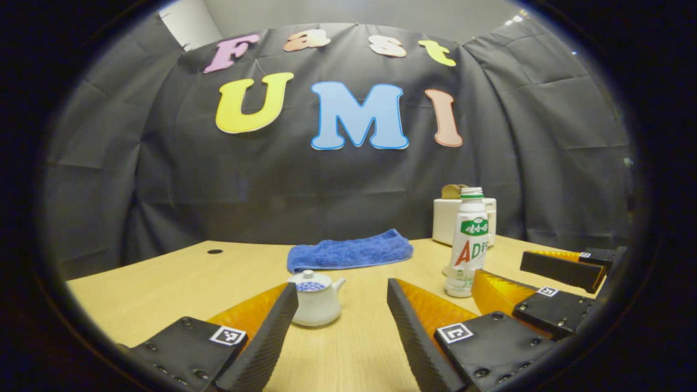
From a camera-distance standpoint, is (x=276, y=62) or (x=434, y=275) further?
(x=276, y=62)

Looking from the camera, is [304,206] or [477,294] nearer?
[477,294]

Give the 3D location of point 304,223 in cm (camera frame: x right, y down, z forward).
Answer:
(-15.8, 11.0, 70.3)

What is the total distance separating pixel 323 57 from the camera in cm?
68.3

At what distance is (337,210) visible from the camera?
711mm

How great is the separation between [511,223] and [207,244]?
1.293 meters

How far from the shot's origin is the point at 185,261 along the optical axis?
0.424m

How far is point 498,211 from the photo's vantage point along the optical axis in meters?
0.700

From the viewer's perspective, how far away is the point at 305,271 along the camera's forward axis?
0.260m

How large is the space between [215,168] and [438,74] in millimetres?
1121

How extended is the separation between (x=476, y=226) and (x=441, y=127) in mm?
652

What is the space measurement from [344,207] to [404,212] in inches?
8.89

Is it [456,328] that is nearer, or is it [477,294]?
[456,328]

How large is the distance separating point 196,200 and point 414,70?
115.3 cm

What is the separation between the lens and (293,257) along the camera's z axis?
19.07 inches

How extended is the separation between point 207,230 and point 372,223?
0.664m

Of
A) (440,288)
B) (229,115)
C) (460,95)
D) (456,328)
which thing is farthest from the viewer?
(460,95)

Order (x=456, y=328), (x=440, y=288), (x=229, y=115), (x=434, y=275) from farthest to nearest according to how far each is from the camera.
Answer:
(x=229, y=115) > (x=434, y=275) > (x=440, y=288) > (x=456, y=328)

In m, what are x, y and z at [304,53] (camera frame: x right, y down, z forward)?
(-0.193, -0.732, 0.674)

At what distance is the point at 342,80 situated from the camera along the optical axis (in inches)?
27.30

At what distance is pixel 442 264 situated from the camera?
1.443 ft

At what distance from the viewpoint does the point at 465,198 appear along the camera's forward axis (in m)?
0.278

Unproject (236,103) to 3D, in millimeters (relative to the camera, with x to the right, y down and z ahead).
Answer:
(-452, -430, 647)
